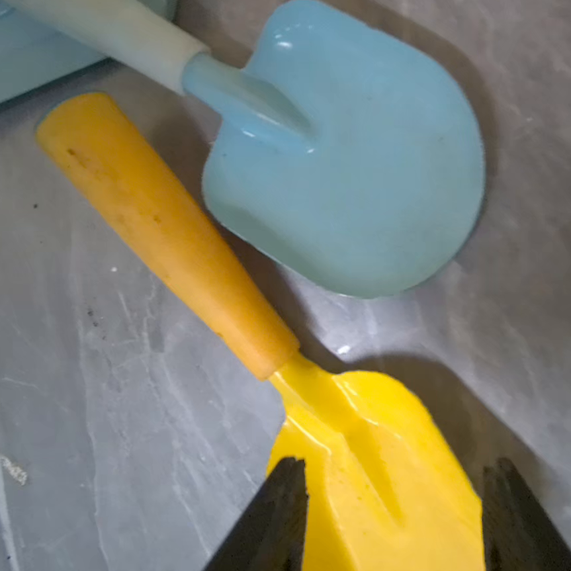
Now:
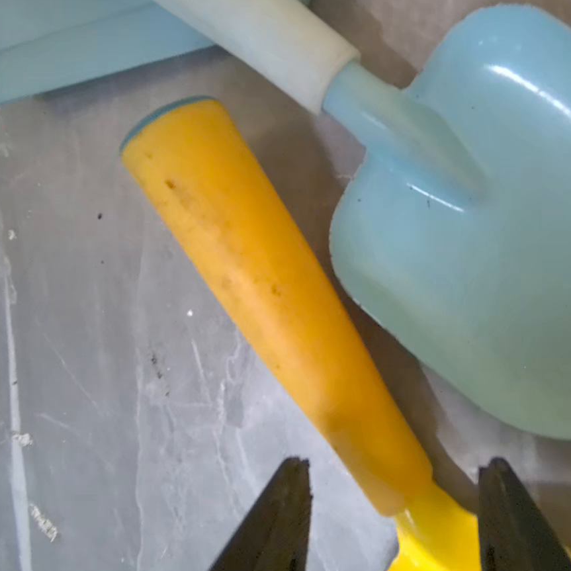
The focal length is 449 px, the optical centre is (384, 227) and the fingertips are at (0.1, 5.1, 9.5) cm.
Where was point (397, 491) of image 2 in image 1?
[270, 361]
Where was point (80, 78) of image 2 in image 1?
[7, 96]
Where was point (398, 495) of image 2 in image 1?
[271, 364]
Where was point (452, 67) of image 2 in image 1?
[274, 48]
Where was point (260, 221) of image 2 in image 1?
[143, 171]
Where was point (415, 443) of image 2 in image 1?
[283, 327]
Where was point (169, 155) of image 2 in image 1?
[68, 131]
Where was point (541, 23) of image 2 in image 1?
[321, 9]
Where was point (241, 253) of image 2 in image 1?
[129, 194]
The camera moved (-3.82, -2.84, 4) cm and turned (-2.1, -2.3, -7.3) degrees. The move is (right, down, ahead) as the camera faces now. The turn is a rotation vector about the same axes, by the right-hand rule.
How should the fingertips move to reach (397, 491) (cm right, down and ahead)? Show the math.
In image 1: (270, 361)
Lens distortion: small
Without the rotation = (270, 361) rotated by (2.1, 2.3, 7.3) degrees = (275, 328)
Parallax in y = 328 - 491 = -163 px
Pixels from centre = 328 - 227 = 101 px
Depth = (focal length * move down - pixels from centre * move ahead) / parallax = (449 * (-2.84) - 101 * 4) / (-163) = (-1275.16 - 404) / (-163) = -1679.16 / (-163) = 10.3 cm
Right of the camera ≈ 0.3 cm
Down from the camera ≈ 5.7 cm
From the fingertips = (right, down, depth) - fingertips = (0.3, 5.7, 10.3) - (0.1, 5.1, 9.5) = (0.2, 0.6, 0.8) cm
Between the fingers? yes
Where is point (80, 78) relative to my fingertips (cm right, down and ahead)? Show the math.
In image 1: (7, 96)
Lens distortion: small
Without the rotation = (7, 96) rotated by (2.1, 2.3, 7.3) degrees = (52, 37)
Parallax in y = 37 - 78 = -41 px
Pixels from centre = 37 - 227 = -190 px
Depth = (focal length * move down - pixels from centre * move ahead) / parallax = (449 * (-2.84) - (-190) * 4) / (-41) = (-1275.16 - (-760)) / (-41) = -515.16 / (-41) = 12.6 cm
Right of the camera ≈ -8.6 cm
Down from the camera ≈ -4.0 cm
From the fingertips = (right, down, depth) - fingertips = (-8.6, -4.0, 12.6) - (0.1, 5.1, 9.5) = (-8.7, -9.1, 3.1) cm
Between the fingers? no
